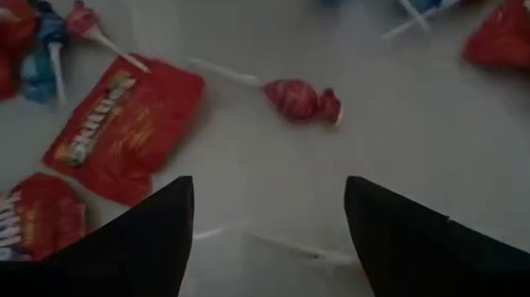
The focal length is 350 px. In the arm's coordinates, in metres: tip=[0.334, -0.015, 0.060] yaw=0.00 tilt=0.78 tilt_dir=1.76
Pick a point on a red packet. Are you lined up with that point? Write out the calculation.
Red packet: at (121, 135)
Where the gripper would land, going straight down: (288, 222)
Error right in the image ≈ -0.085 m
Error up in the image ≈ 0.045 m
Image right, in the arm's axes = (cos(yaw), sin(yaw)) = (cos(0.00), sin(0.00)) = (1.000, 0.000)
Image up, in the arm's axes = (-sin(yaw), cos(yaw)) = (0.000, 1.000)
Move = error right × image right + error up × image up = -0.085 × (1.000, 0.000) + 0.045 × (0.000, 1.000) = (-0.085, 0.045) m
Target = tip + move = (0.334, -0.015) + (-0.085, 0.045) = (0.249, 0.030) m
Distance to move = √((-0.085)² + 0.045²) = 0.096 m
Lined up (within 0.02 m)? 0.096 ≥ 0.02, so no
